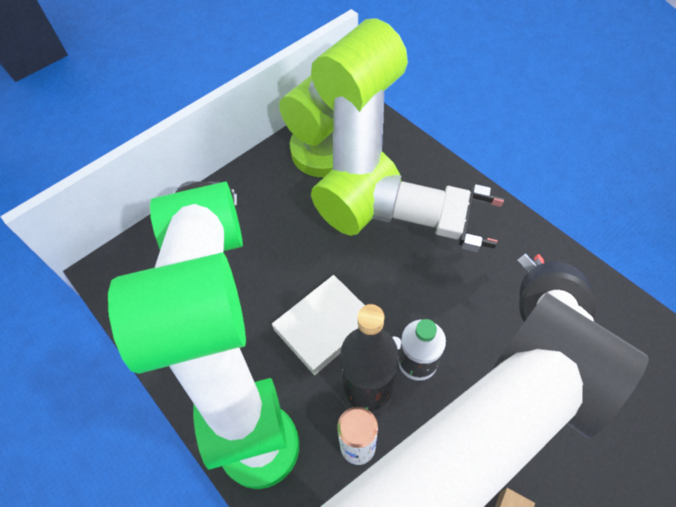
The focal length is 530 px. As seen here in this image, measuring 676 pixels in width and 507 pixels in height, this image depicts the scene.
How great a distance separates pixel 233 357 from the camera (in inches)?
20.98

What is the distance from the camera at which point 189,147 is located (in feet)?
3.318

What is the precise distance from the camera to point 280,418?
69.7cm

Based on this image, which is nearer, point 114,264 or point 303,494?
point 303,494

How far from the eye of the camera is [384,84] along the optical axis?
839 millimetres

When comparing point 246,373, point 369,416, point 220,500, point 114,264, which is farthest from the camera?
point 220,500

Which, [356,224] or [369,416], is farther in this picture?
[356,224]

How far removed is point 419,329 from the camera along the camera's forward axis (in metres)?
0.757

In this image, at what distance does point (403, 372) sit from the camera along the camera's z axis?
0.860 m

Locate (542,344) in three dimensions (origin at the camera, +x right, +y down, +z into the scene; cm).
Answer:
(15.4, 6.8, 39.5)

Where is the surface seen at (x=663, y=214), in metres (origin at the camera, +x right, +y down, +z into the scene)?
(1.232, -0.149, 1.987)

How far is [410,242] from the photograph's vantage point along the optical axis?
99.5cm

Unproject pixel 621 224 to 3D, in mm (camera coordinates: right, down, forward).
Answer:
(1064, -109, 1971)

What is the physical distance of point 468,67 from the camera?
245.1cm

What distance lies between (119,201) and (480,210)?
68.7cm

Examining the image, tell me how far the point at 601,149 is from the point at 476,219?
1454 millimetres

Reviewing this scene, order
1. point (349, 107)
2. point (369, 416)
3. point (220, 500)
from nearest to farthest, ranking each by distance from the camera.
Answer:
point (369, 416)
point (349, 107)
point (220, 500)

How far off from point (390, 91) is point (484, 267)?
1.615 m

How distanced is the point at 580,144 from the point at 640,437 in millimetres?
1658

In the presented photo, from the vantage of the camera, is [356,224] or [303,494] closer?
[303,494]

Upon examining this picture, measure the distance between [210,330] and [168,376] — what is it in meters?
0.482

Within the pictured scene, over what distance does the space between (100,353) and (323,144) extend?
1.209m

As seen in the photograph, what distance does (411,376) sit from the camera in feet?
2.790
